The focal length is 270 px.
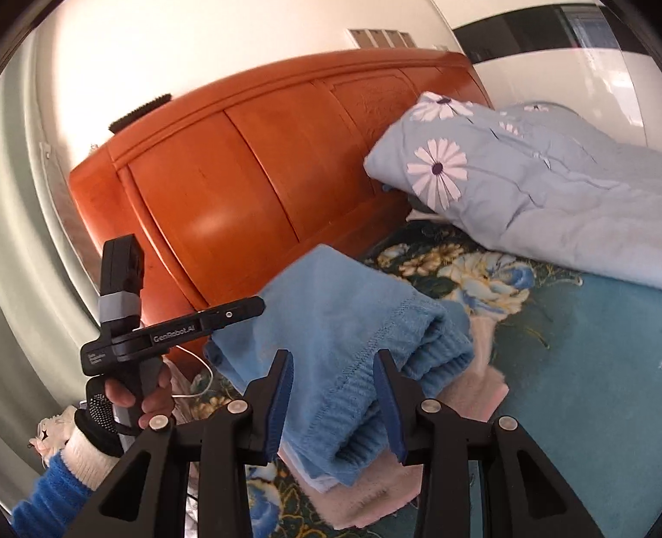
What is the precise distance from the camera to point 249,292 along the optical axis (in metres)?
0.588

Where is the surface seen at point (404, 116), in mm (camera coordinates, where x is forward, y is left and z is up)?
(614, -196, 414)

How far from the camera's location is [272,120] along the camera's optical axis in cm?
55.6

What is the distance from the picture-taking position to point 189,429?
0.215ft

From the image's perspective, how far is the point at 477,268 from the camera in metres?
0.458

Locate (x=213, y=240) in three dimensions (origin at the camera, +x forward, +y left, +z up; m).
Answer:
(0.523, 0.248, 0.062)

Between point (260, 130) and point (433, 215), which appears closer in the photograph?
point (260, 130)

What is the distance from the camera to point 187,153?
18.98 inches

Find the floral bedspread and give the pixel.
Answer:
(591, 338)

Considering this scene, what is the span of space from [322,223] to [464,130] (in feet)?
1.397

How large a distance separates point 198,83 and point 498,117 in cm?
85.2

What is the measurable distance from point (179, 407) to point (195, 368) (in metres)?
0.156

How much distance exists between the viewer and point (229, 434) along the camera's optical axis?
6.2 cm

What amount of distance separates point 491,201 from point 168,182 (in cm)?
66.2

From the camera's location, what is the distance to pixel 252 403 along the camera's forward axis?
8.0 cm

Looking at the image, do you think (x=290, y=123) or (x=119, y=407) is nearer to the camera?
(x=119, y=407)

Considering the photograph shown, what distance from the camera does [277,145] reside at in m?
0.562

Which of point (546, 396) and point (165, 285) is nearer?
point (546, 396)
